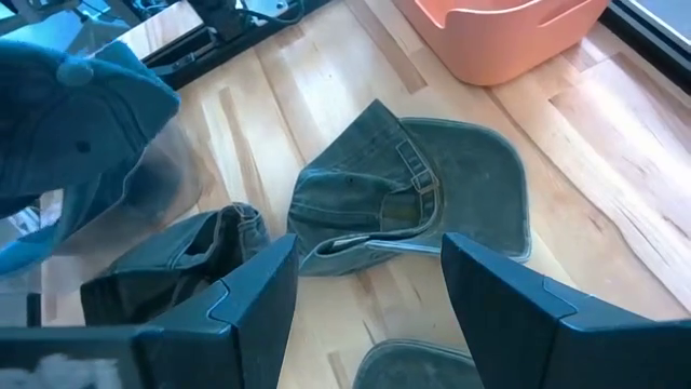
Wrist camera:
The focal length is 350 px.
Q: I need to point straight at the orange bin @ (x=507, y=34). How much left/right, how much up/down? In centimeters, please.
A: The offset is 12.6cm right and 7.9cm up.
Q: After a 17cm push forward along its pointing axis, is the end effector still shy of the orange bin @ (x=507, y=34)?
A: Yes
